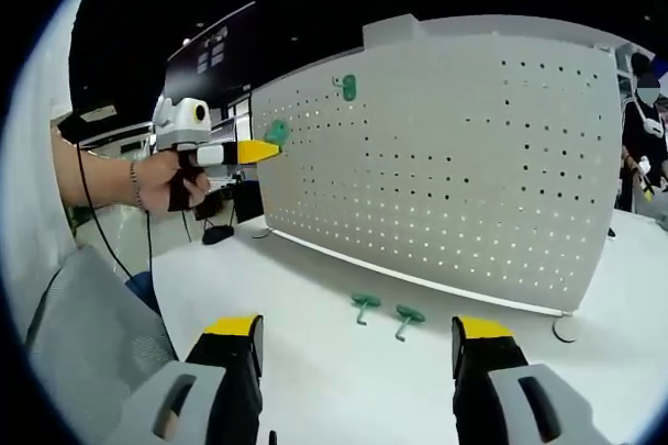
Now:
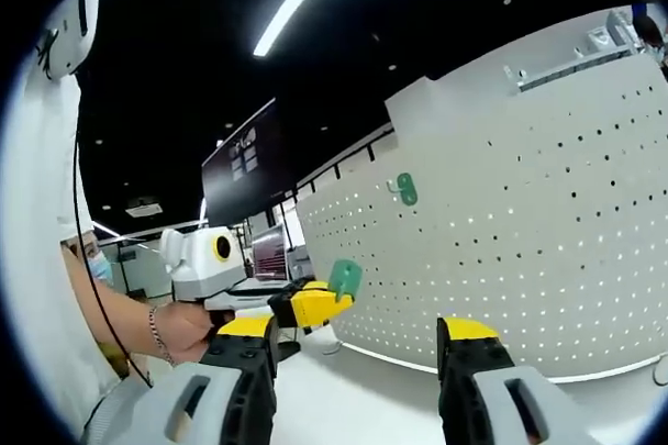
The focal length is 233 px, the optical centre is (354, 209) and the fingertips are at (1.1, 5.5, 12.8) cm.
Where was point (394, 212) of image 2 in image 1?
[334, 105]
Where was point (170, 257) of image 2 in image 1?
[159, 119]
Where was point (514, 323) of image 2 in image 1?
[434, 239]
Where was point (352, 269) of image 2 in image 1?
[284, 128]
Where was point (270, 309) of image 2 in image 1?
[222, 149]
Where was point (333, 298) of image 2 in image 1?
[266, 145]
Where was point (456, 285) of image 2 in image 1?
[387, 192]
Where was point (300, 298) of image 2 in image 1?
[244, 140]
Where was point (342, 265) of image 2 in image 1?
[277, 124]
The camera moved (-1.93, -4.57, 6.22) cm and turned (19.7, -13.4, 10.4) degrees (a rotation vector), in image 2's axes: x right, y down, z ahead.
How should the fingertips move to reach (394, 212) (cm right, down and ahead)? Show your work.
In image 1: (334, 105)
Lens distortion: too large to triangulate
Depth ≈ 33.6 cm
Right of the camera ≈ 6.0 cm
Down from the camera ≈ 0.4 cm
From the fingertips = (right, down, depth) - fingertips = (6.0, 0.4, 33.6) - (1.1, 5.5, 12.8) = (4.9, -5.1, 20.8) cm
Would the fingertips close on that exact spot? no
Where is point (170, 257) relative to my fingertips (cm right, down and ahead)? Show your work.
In image 1: (159, 119)
Lens distortion: too large to triangulate
Depth ≈ 17.0 cm
Right of the camera ≈ -17.7 cm
Down from the camera ≈ 4.6 cm
From the fingertips = (right, down, depth) - fingertips = (-17.7, 4.6, 17.0) - (1.1, 5.5, 12.8) = (-18.8, -0.9, 4.2) cm
Would the fingertips close on that exact spot? no
